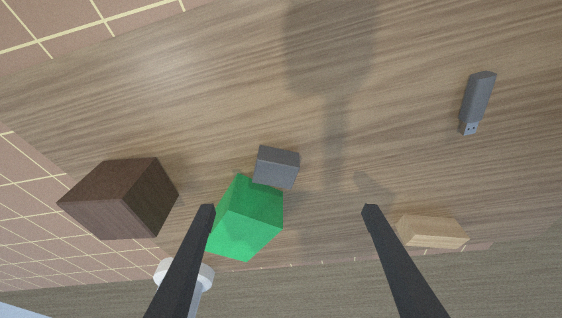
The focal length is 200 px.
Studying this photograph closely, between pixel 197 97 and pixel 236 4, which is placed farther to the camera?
pixel 197 97

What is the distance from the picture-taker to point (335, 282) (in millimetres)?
2244

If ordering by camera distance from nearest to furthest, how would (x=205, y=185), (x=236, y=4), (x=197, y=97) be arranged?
(x=236, y=4), (x=197, y=97), (x=205, y=185)

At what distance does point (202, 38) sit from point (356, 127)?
126 millimetres

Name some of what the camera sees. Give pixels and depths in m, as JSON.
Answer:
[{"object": "plug", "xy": [476, 101], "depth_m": 0.136}, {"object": "block", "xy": [276, 167], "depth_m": 0.160}]

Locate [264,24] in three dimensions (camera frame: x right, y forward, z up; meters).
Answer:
(-0.010, 0.119, 0.080)

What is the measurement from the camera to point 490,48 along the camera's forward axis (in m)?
0.12

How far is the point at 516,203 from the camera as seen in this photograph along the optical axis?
0.713 feet

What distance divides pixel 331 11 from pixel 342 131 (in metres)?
0.08

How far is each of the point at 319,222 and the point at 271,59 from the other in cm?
18.9

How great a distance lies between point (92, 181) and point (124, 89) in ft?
0.27

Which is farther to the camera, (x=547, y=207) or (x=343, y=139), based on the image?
(x=547, y=207)

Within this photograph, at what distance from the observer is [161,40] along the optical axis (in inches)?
4.90

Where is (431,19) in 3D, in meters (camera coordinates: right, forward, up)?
(0.088, 0.116, 0.081)

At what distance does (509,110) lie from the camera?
151mm

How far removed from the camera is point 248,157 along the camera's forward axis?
0.18 metres

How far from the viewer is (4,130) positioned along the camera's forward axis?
6.68 inches

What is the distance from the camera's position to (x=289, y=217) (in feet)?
0.78
